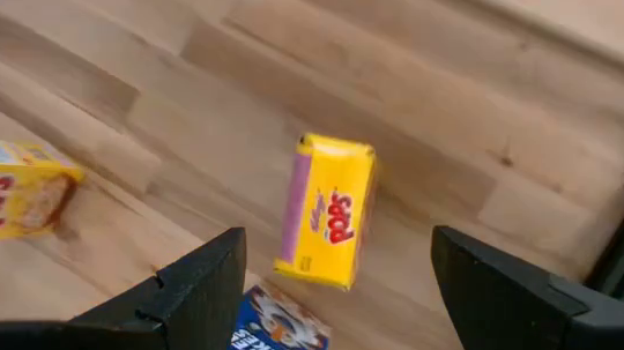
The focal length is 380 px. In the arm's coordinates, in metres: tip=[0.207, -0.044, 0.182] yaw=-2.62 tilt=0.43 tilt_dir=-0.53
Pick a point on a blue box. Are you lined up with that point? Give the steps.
Blue box: pixel (282, 344)
Going straight down, the gripper lands at: (364, 216)
Error right in the image: about -0.058 m
Error up in the image: about -0.090 m
Image right, in the arm's axes = (cos(yaw), sin(yaw)) = (cos(-2.62), sin(-2.62)) = (-0.867, -0.498)
Image up, in the arm's axes = (-sin(yaw), cos(yaw)) = (0.498, -0.867)
Move = error right * image right + error up * image up = -0.058 * (-0.867, -0.498) + (-0.090) * (0.498, -0.867) = (0.005, 0.107) m
Goal = tip + move = (0.207, -0.044) + (0.005, 0.107) = (0.212, 0.063) m
Length of the move = sqrt(0.005^2 + 0.107^2) = 0.107 m
Lined up (within 0.02 m)? 0.107 >= 0.02, so no
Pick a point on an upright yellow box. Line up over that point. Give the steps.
Upright yellow box: pixel (328, 210)
Going straight down, the gripper lands at: (364, 216)
Error right in the image: about -0.017 m
Error up in the image: about 0.003 m
Image right, in the arm's axes = (cos(yaw), sin(yaw)) = (cos(-2.62), sin(-2.62)) = (-0.867, -0.498)
Image up, in the arm's axes = (-sin(yaw), cos(yaw)) = (0.498, -0.867)
Move = error right * image right + error up * image up = -0.017 * (-0.867, -0.498) + 0.003 * (0.498, -0.867) = (0.016, 0.006) m
Goal = tip + move = (0.207, -0.044) + (0.016, 0.006) = (0.223, -0.038) m
Length of the move = sqrt(0.016^2 + 0.006^2) = 0.017 m
Lined up before moving (within 0.02 m)? 0.017 < 0.02, so yes
